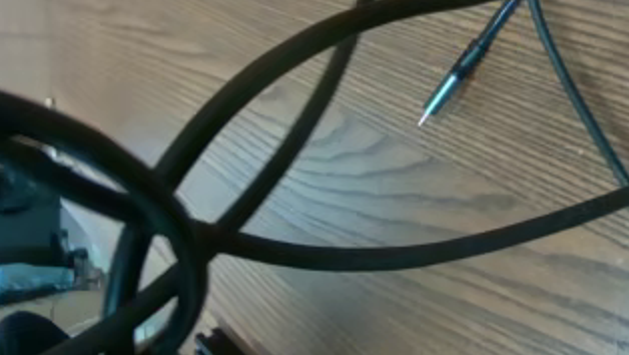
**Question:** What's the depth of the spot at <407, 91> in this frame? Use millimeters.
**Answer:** 302 mm

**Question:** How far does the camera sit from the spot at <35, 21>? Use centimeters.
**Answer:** 75.6 cm

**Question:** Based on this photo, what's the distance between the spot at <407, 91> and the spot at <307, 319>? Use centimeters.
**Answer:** 17.0 cm

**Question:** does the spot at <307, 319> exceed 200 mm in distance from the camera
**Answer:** Yep

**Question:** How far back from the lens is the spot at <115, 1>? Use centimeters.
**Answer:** 59.0 cm

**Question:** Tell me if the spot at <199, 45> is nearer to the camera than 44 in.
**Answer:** Yep

